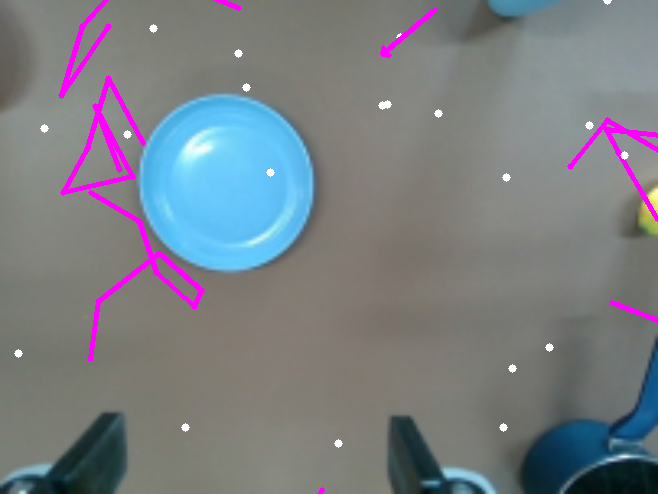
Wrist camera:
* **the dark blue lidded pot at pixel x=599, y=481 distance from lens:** 522 mm
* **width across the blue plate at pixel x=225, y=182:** 200 mm
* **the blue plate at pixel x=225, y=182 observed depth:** 524 mm
